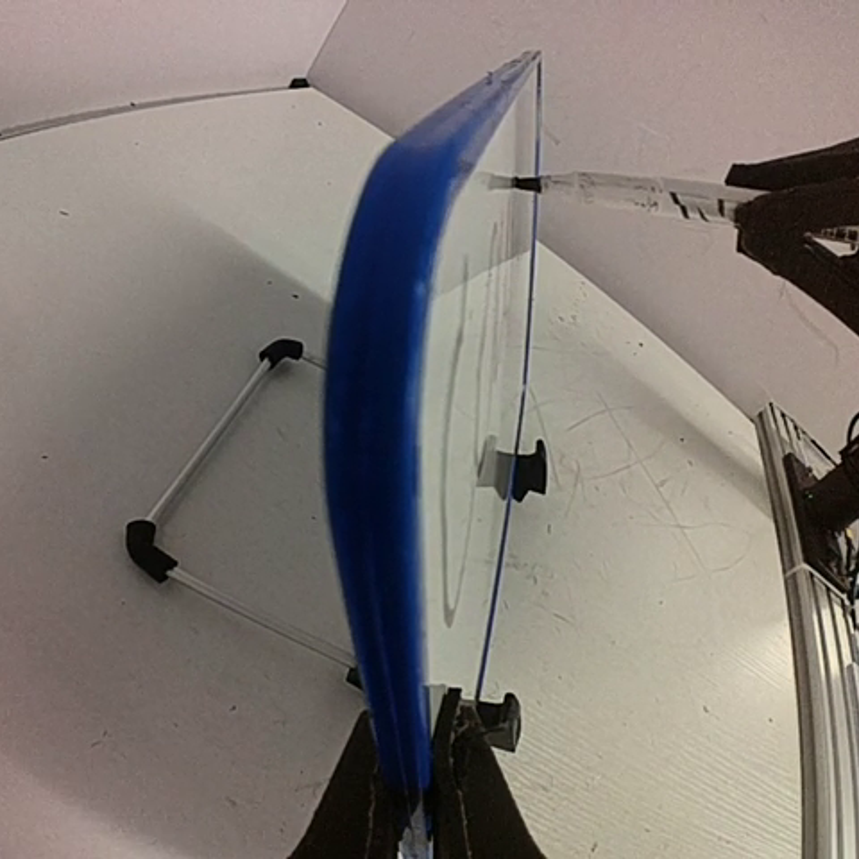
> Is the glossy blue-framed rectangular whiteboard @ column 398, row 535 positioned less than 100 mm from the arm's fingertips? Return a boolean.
true
